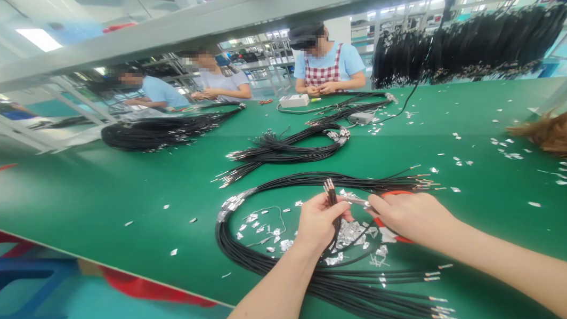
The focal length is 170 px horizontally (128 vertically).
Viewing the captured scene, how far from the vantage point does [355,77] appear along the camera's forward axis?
97.5 cm

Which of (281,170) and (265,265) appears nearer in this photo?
(265,265)

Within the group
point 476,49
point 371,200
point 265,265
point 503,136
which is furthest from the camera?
point 476,49

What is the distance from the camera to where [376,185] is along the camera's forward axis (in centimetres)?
35.8

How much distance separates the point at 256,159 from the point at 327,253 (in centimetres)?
41.4

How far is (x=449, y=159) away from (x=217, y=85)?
1.62 meters

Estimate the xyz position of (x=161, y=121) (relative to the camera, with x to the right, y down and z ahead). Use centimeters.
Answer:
(-67.3, -29.0, 110.6)

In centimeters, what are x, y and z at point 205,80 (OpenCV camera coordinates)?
(-60.0, -83.1, 145.0)

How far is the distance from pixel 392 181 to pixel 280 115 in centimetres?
73.2

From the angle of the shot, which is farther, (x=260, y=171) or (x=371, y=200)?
(x=260, y=171)

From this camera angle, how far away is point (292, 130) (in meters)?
0.70

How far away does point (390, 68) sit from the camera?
3.907 ft

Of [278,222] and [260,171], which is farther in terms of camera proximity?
[260,171]

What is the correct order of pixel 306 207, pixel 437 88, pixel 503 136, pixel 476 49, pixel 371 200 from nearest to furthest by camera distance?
pixel 371 200 → pixel 306 207 → pixel 503 136 → pixel 437 88 → pixel 476 49

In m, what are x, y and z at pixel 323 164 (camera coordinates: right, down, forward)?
(0.122, 0.021, 0.494)

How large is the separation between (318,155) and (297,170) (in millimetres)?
89

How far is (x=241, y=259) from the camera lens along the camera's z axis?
0.34 metres

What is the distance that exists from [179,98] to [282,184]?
6.705 feet

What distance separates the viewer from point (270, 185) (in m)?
0.46

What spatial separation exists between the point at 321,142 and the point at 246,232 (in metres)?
0.40

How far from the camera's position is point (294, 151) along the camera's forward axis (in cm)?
56.0

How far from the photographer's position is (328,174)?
438mm

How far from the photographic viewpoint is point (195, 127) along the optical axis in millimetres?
951
